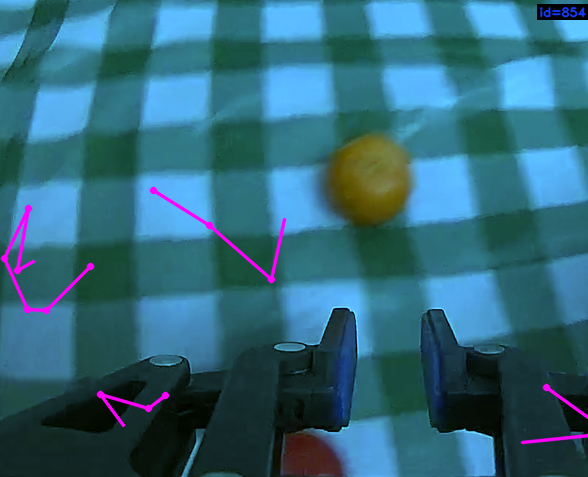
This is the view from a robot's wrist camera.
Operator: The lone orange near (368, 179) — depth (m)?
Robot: It's 0.235m away.
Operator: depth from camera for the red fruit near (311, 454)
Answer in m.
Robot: It's roughly 0.191m from the lens.
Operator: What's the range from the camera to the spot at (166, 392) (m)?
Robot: Around 0.089m.
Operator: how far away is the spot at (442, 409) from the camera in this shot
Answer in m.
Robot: Somewhere near 0.099m.
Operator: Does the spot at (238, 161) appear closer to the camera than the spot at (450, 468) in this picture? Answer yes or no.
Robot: no
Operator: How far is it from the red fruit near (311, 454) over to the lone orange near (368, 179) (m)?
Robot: It comes to 0.114m.
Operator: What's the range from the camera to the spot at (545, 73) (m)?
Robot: Approximately 0.290m.
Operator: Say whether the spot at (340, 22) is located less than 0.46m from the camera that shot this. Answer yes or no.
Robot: yes
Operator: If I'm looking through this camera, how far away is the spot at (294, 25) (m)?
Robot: About 0.306m.
